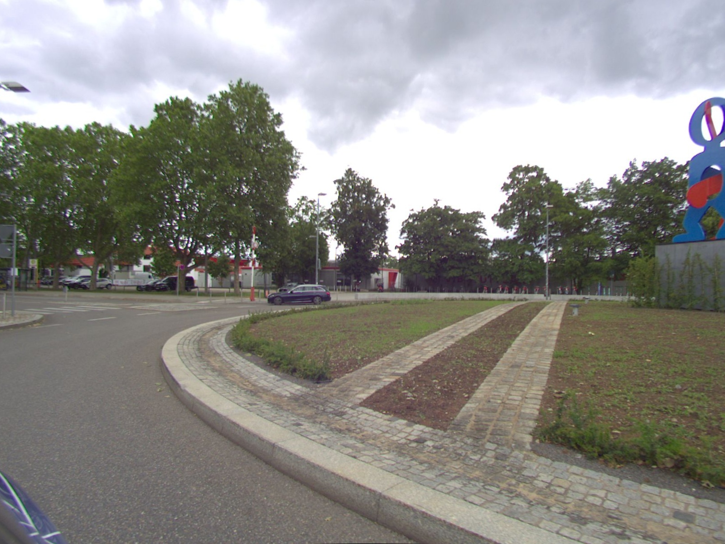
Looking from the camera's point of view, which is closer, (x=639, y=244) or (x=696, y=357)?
(x=696, y=357)

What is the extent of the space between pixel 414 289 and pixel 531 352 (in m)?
53.8

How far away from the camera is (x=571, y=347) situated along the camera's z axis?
819 cm

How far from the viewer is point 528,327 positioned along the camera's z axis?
11.7 meters

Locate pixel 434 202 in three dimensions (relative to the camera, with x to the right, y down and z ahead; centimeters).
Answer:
(922, -851, 5700)

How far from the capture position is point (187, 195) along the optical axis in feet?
140

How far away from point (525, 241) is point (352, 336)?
1862 inches

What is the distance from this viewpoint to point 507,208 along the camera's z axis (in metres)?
54.1

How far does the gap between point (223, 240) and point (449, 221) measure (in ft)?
90.1

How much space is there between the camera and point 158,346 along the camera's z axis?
1212 centimetres

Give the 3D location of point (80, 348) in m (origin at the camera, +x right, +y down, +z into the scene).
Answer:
(-7.20, 1.91, 11.74)

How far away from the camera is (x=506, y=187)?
53699 mm

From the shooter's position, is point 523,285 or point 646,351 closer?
point 646,351

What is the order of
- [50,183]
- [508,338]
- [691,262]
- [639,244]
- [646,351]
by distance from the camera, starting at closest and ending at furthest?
1. [646,351]
2. [508,338]
3. [691,262]
4. [639,244]
5. [50,183]

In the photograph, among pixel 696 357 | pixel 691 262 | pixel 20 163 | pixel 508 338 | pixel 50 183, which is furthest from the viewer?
pixel 20 163

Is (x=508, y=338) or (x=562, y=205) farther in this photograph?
(x=562, y=205)

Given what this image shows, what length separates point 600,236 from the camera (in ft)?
155

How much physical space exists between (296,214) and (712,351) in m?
58.8

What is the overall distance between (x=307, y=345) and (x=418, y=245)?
48596 mm

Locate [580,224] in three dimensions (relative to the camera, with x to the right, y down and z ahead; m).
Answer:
(25.48, -5.35, 52.12)

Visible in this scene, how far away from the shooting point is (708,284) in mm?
14660

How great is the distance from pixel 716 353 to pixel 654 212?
150 ft

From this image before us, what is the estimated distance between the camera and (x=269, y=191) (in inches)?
1690
